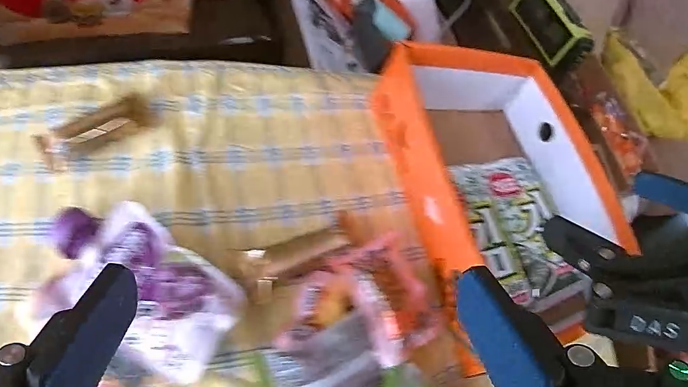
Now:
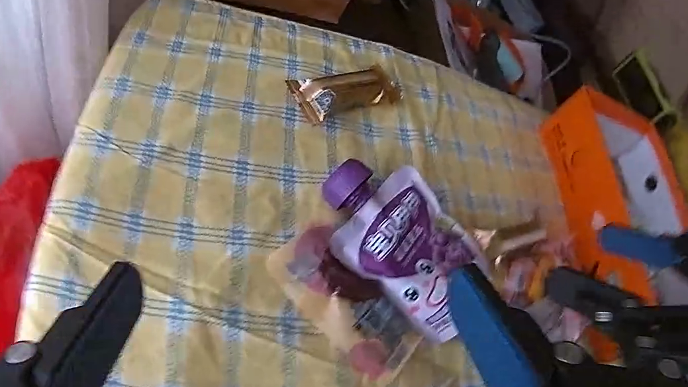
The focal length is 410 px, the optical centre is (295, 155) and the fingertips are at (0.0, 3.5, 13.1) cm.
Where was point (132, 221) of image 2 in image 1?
out of view
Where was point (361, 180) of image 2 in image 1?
[80, 226]
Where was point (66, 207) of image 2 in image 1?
out of view
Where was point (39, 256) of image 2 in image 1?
out of view
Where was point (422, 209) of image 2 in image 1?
[148, 245]
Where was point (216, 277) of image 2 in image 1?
out of view
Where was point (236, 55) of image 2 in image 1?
[6, 120]
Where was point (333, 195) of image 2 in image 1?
[59, 244]
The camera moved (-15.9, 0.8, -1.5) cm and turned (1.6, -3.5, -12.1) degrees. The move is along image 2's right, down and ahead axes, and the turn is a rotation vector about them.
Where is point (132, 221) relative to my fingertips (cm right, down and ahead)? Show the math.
Same point in image 1: out of view, so can't triangulate
Estimated depth ~ 20.9 cm
Right of the camera ~ -8.9 cm
Down from the camera ~ 3.6 cm
Offset = (right, down, depth) - fingertips = (-8.9, 3.6, 20.9) - (0.0, 3.5, 13.1) = (-8.9, 0.1, 7.8) cm
Is that point where the fingertips would close? no
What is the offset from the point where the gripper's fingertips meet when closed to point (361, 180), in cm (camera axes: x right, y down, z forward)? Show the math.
Same point in image 1: (80, 226)
Lens distortion: too large to triangulate
Estimated depth ~ 22.7 cm
Right of the camera = (x - centre x) * depth / focal length = (361 - 295) * 22.7 / 410 = 3.7 cm
Down from the camera = (y - centre y) * depth / focal length = (180 - 155) * 22.7 / 410 = 1.4 cm
Offset = (right, down, depth) - fingertips = (3.7, 1.4, 22.7) - (0.0, 3.5, 13.1) = (3.7, -2.1, 9.6) cm
Is that point where the fingertips would close? no
